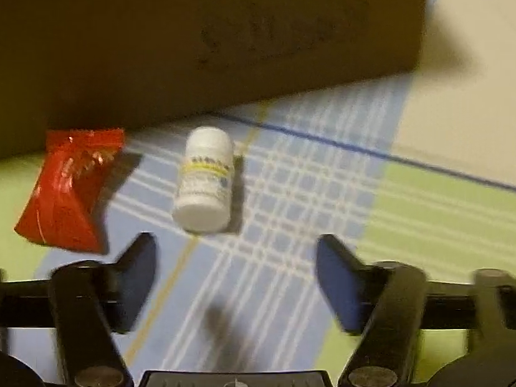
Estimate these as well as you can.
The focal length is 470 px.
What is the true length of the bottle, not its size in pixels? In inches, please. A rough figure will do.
2 in

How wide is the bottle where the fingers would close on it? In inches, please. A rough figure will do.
1 in

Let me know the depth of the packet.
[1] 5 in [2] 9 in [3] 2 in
2

